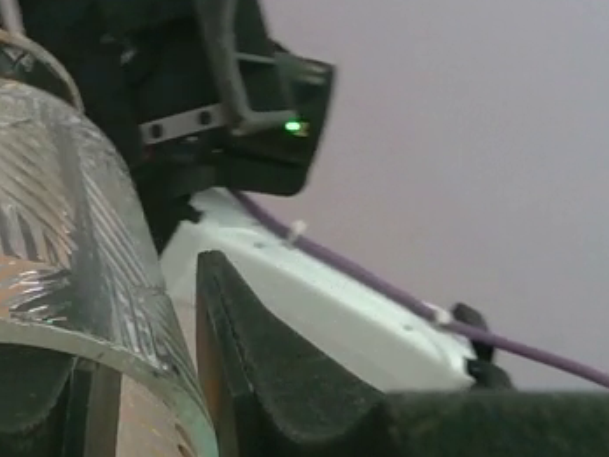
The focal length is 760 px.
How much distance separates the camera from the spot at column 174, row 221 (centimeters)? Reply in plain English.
Looking through the camera, the spot at column 174, row 221 is about 37.3cm away.

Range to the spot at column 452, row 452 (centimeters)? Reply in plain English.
From the lens, the spot at column 452, row 452 is about 3.5cm away.

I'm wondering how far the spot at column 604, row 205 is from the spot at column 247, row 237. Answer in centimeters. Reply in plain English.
The vector from the spot at column 247, row 237 to the spot at column 604, row 205 has a length of 49.3cm.

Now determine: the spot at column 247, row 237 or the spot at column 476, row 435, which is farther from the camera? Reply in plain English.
For the spot at column 247, row 237 versus the spot at column 476, row 435, the deeper object is the spot at column 247, row 237.

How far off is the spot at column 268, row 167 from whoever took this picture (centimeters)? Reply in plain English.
The camera's distance to the spot at column 268, row 167 comes out to 37.3cm.

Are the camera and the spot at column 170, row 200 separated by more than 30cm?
Yes.

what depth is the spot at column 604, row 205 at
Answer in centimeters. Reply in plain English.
The spot at column 604, row 205 is at a depth of 78.3cm.

